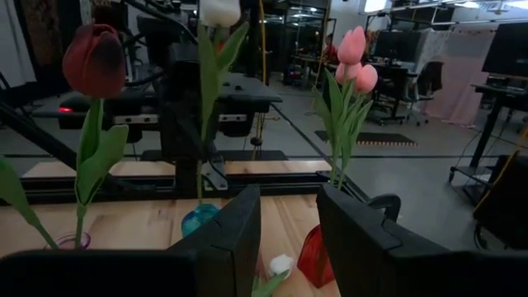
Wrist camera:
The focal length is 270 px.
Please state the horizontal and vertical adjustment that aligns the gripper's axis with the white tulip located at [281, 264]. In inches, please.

Go 0.4 in right and 9.3 in down.

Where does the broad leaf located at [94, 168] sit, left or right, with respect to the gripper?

The answer is left.

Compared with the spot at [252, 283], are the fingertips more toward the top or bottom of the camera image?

The fingertips are closer to the top edge than the spot at [252, 283].

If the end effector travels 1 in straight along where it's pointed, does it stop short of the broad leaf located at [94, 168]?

yes

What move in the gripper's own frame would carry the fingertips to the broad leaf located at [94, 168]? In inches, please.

The gripper should go 5.4 in left, 1.0 in down and 3.2 in forward.

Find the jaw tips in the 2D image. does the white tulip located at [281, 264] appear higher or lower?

In the 2D image, the white tulip located at [281, 264] appears lower than the jaw tips.

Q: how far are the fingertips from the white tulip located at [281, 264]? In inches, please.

Roughly 12.4 in.

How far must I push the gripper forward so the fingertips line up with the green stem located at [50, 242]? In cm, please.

That'd be 9.9 cm.

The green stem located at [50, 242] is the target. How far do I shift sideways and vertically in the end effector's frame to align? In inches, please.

In the tool frame, pointing the fingers straight at the green stem located at [50, 242] calls for a shift of 8.1 in left and 4.2 in down.

